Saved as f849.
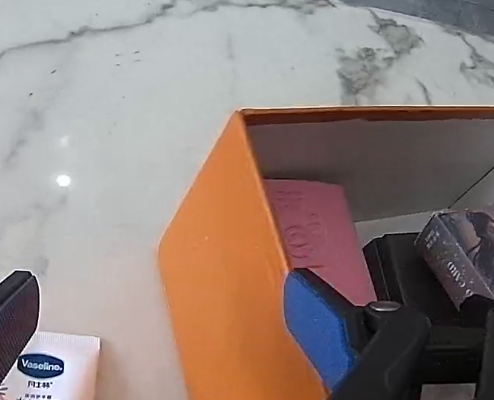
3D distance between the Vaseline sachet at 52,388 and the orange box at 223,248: 0.10 m
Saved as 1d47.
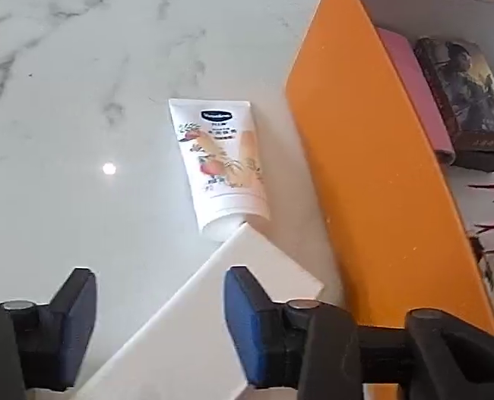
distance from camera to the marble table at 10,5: 0.39 m
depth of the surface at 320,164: 0.36 m
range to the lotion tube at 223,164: 0.33 m
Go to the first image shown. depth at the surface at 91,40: 0.34 m
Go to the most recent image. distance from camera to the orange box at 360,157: 0.31 m
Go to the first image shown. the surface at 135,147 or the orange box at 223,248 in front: The orange box at 223,248
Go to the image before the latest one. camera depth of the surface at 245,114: 0.20 m
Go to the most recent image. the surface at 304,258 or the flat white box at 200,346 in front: The flat white box at 200,346
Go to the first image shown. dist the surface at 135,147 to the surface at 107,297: 0.09 m
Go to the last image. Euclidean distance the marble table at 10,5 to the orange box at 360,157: 0.28 m
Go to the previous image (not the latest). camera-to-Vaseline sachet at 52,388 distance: 0.22 m
